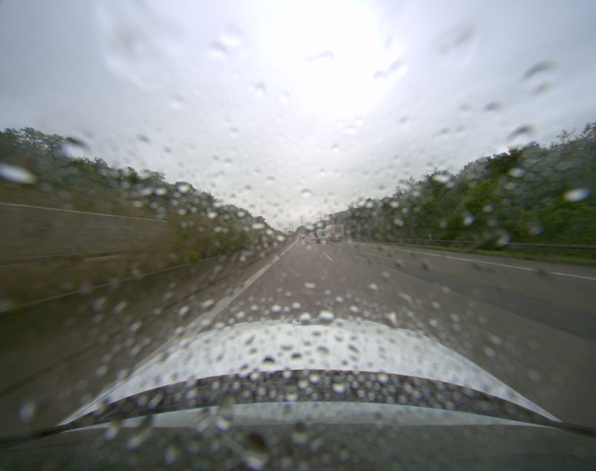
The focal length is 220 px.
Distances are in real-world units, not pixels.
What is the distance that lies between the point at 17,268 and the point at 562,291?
1103cm

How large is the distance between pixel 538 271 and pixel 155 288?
41.3ft

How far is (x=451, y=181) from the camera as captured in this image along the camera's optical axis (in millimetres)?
79328

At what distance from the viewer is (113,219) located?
4.52 metres

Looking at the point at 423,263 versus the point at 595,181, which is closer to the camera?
the point at 423,263

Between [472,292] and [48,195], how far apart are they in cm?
867

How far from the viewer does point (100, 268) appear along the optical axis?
13.9 ft

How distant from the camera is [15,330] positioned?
245 centimetres

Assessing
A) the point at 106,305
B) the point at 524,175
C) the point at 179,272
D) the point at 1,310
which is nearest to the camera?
the point at 1,310

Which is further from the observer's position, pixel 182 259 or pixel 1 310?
pixel 182 259

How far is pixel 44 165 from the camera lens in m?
3.60

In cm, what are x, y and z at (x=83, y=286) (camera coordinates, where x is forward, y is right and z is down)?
(372, -364, 86)

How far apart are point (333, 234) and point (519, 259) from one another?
122ft

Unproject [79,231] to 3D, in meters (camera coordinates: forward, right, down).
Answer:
(3.69, -3.68, -0.05)

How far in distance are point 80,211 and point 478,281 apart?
10.0m

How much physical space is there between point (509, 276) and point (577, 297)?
2.73 m

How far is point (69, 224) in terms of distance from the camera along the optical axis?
366cm

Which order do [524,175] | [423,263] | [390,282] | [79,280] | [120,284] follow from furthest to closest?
[524,175], [423,263], [390,282], [79,280], [120,284]

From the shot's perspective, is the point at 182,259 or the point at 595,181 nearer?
the point at 182,259

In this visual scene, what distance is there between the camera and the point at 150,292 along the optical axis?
4503 millimetres

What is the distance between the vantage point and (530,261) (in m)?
11.1

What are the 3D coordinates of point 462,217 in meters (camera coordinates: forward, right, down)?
(22.40, 16.16, -1.63)

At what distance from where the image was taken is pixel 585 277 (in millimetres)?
7145
